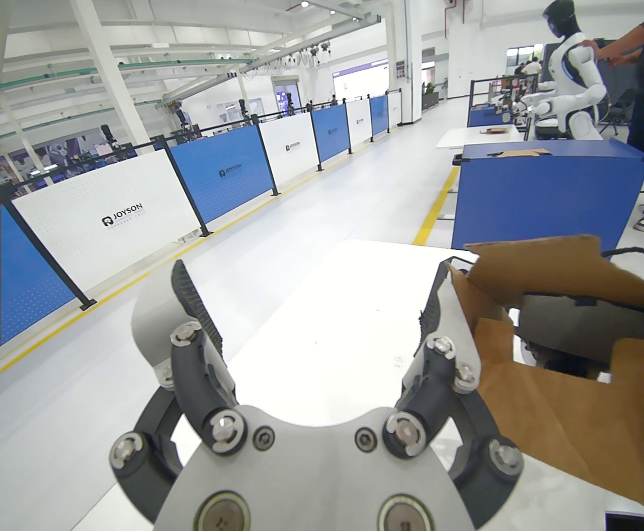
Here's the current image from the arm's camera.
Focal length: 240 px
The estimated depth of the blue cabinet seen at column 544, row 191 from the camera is 0.87 m.
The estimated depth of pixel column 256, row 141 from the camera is 3.38 m.
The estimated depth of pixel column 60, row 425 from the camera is 1.16 m.
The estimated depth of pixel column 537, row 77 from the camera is 3.64 m.
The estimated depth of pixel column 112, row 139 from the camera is 4.36 m.
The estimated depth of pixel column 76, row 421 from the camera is 1.18 m.
